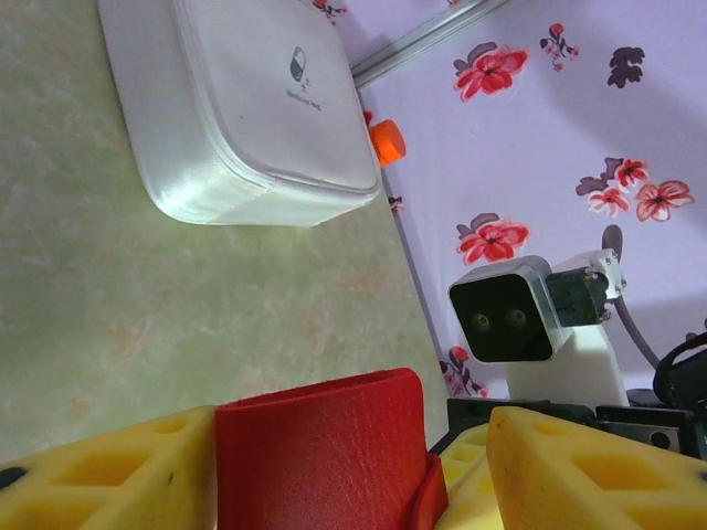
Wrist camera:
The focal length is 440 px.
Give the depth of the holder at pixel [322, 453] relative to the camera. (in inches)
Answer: 3.6 inches
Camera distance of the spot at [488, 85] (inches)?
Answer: 27.8 inches
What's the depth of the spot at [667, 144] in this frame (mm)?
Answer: 601 millimetres
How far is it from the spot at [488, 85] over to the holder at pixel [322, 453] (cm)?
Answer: 73.7 centimetres
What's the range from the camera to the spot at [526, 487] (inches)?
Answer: 2.9 inches
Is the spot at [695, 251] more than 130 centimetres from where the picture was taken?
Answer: No
